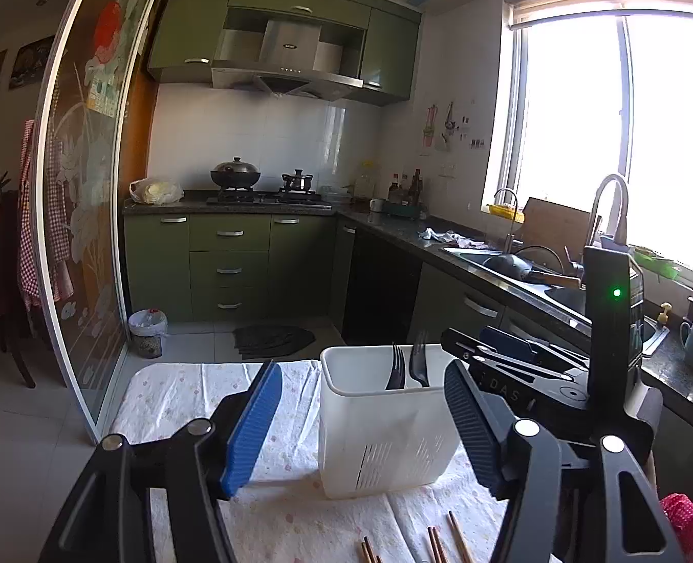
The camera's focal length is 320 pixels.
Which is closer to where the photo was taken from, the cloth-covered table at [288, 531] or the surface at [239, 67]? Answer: The cloth-covered table at [288, 531].
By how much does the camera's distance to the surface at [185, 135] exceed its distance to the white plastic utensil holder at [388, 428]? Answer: Roughly 5.2 feet.
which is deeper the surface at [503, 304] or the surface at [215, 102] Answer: The surface at [215, 102].
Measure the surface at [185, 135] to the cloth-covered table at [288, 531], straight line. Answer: Roughly 7.5 feet.
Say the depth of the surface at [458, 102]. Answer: Roughly 5.2 feet.
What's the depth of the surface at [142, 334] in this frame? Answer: Roughly 4.7 feet.
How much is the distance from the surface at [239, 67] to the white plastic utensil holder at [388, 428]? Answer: Roughly 6.3 feet.
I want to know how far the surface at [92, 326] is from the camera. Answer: Roughly 3.4 feet.
